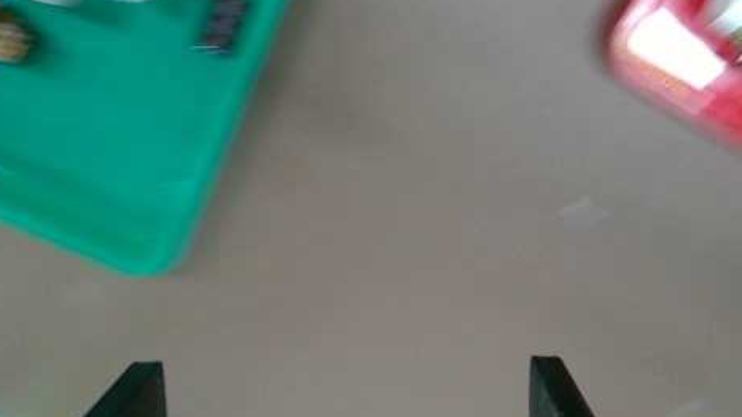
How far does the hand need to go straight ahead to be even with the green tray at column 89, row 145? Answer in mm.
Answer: around 367 mm
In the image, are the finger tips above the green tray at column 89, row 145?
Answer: no
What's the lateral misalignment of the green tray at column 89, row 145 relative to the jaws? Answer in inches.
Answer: 9.8 in left
